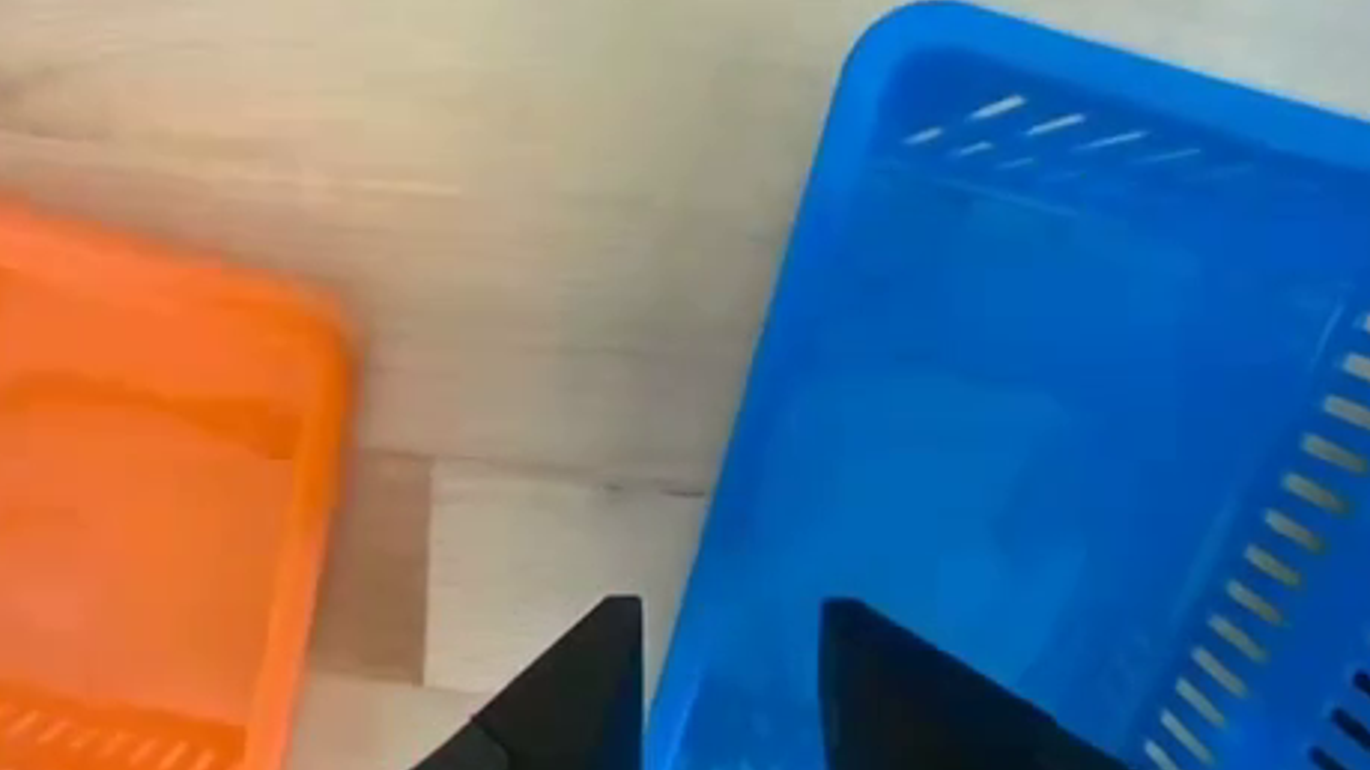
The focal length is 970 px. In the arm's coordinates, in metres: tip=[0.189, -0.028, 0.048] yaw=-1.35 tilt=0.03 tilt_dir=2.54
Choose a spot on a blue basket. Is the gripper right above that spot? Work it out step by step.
Blue basket: pixel (1171, 422)
Spot straight below the gripper: (713, 449)
Gap right in the picture ≈ 0.078 m
Gap up in the picture ≈ 0.005 m
Picture right, in the arm's axes = (cos(yaw), sin(yaw)) = (cos(-1.35), sin(-1.35)) = (0.219, -0.976)
Picture up, in the arm's axes = (-sin(yaw), cos(yaw)) = (0.976, 0.219)
Move = gap right · picture right + gap up · picture up = 0.078 · (0.219, -0.976) + 0.005 · (0.976, 0.219) = (0.022, -0.075) m
Target = tip + move = (0.189, -0.028) + (0.022, -0.075) = (0.211, -0.103) m
Length of the move = √(0.022² + (-0.075)²) = 0.078 m
Lined up (within 0.02 m)? 0.078 ≥ 0.02, so no
